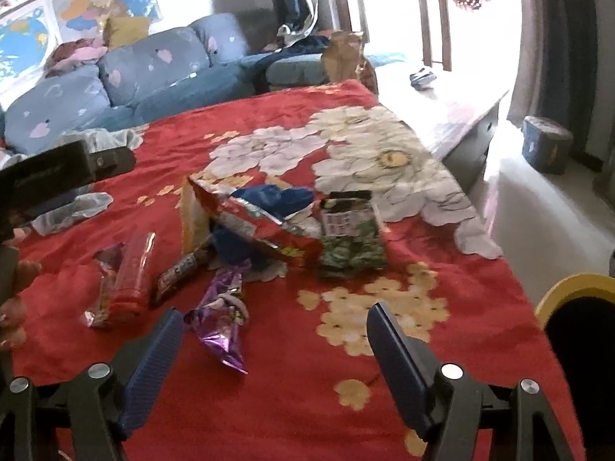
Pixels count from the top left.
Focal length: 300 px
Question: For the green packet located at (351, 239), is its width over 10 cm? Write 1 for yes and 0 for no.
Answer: 0

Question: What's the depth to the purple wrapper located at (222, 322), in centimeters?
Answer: The purple wrapper located at (222, 322) sits about 17.8 cm away.

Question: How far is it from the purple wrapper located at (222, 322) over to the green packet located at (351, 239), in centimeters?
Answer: Roughly 11.3 cm in a straight line.

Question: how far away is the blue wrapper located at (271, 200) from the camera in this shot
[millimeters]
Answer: About 231 mm from the camera.

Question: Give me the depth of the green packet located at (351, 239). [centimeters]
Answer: I'd say 22.3 cm.

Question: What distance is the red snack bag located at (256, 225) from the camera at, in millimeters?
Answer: Looks like 212 mm.

